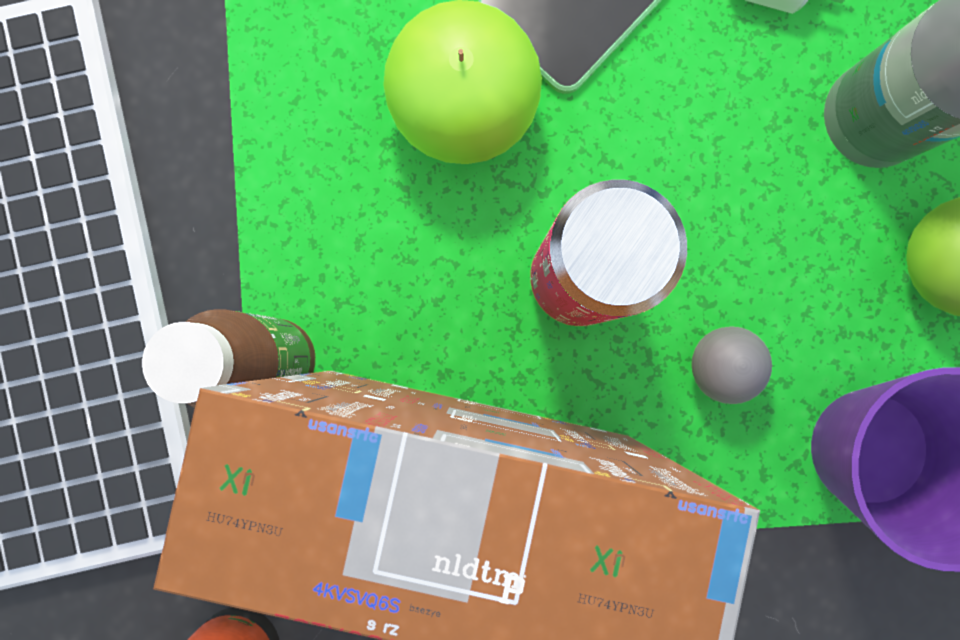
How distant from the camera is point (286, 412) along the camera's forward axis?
9.40 inches

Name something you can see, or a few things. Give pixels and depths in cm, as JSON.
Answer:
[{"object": "ball", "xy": [731, 365], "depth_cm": 41.2}, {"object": "can", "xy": [609, 254], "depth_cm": 31.9}]

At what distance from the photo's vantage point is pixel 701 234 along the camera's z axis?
454 millimetres

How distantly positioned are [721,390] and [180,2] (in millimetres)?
356

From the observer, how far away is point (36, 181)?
1.449 ft

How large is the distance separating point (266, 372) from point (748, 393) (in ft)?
0.77

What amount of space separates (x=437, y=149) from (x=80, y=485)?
0.25 metres

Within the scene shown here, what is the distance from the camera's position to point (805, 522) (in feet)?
1.47

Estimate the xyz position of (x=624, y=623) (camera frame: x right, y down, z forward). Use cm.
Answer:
(4.1, 8.6, 23.7)

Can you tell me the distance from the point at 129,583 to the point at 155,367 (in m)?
0.20

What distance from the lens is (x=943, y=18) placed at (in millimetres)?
345

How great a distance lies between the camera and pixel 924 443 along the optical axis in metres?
0.45

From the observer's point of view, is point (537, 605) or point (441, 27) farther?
point (441, 27)

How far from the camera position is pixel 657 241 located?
1.047ft

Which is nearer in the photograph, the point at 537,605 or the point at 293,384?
the point at 537,605

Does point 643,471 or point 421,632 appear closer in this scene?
point 421,632

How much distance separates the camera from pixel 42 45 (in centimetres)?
44.4

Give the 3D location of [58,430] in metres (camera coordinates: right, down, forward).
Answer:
(-0.218, 0.057, 0.434)
